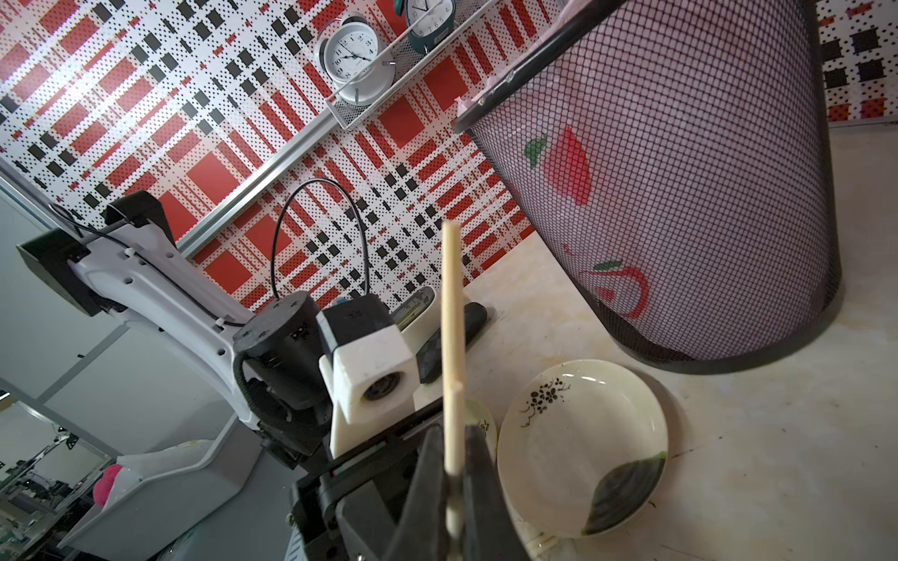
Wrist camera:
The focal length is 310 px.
| claw tip to the glossy round white plate @ 584,427 distance | 25 cm. |
